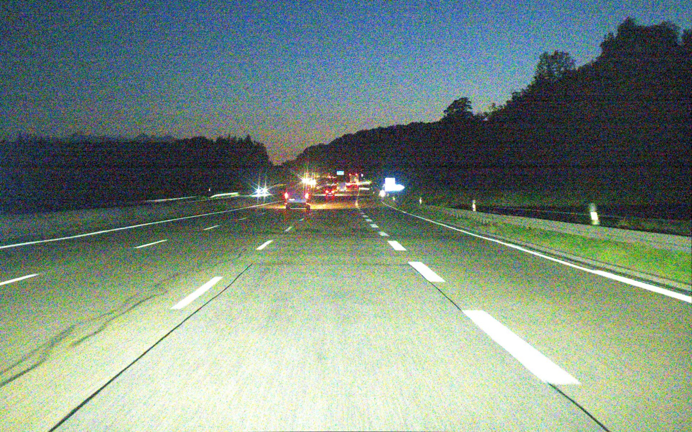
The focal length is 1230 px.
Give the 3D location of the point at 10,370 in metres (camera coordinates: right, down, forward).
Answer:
(-2.95, 1.40, 10.95)

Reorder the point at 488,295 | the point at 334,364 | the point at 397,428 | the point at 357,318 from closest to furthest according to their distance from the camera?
the point at 397,428 → the point at 334,364 → the point at 357,318 → the point at 488,295

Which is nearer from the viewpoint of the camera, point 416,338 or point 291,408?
point 291,408

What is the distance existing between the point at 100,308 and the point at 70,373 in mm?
6294

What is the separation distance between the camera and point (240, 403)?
916cm

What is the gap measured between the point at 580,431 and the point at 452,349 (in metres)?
4.26

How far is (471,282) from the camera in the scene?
22256 millimetres

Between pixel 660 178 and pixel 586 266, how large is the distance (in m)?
46.8

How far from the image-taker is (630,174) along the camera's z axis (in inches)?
2802

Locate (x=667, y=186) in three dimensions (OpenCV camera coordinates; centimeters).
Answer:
(1899, -146, 7243)

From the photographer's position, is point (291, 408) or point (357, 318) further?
point (357, 318)

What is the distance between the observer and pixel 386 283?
2177cm

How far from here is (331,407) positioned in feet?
29.7

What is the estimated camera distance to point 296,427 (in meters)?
8.34

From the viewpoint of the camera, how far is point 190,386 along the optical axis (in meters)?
9.92

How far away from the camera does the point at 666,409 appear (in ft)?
30.2

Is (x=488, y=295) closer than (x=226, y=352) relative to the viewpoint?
No

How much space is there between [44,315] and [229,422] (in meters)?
7.89

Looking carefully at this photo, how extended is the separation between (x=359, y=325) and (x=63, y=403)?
6.04 m

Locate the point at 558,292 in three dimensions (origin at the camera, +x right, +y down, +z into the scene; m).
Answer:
(3.50, 1.31, 20.10)

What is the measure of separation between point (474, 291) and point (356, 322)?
17.4ft

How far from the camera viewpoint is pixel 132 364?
36.9ft

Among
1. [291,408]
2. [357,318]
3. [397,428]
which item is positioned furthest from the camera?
[357,318]
